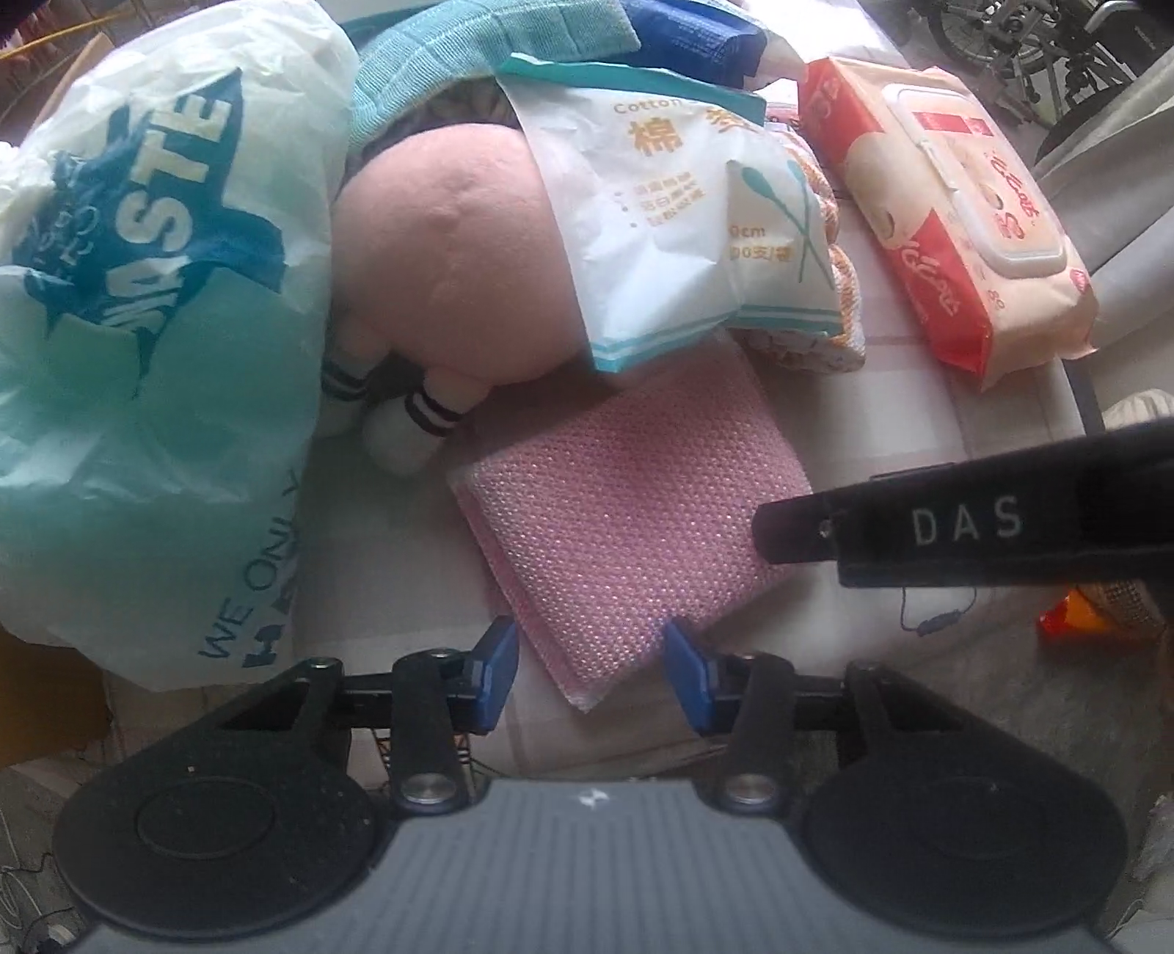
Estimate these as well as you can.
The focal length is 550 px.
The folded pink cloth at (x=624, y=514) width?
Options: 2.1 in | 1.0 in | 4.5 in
4.5 in
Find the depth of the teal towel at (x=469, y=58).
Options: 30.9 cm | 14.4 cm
14.4 cm
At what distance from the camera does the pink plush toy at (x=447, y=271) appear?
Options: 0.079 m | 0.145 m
0.145 m
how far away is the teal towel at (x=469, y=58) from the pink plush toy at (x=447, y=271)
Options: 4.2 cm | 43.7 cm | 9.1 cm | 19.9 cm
9.1 cm
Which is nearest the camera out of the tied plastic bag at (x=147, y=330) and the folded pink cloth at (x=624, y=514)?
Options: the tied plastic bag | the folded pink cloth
the tied plastic bag
